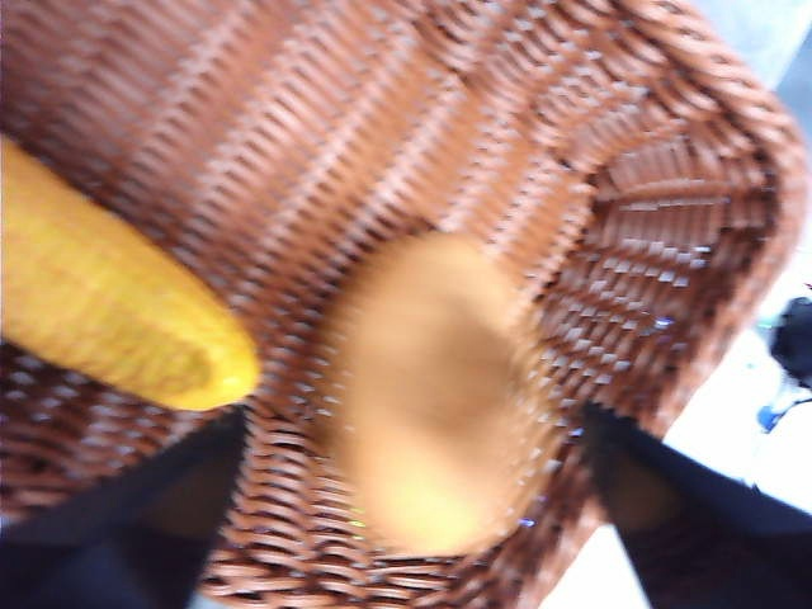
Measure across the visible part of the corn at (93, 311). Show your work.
Real size ≈ 4.4 cm
Endpoints: (55, 365), (146, 237)
Size in pixels = √((146 − 55)² + (365 − 237)²) = 157 px
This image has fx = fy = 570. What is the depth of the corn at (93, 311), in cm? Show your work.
Depth = focal length × real size / size in pixels = 570 × 4.4 / 157 = 16.0 cm
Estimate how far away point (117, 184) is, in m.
0.180
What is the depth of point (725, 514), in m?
0.083
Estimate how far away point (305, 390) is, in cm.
21.2
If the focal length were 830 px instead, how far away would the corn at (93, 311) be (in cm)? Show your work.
Depth = focal length × real size / size in pixels = 830 × 4.4 / 157 = 23.3 cm
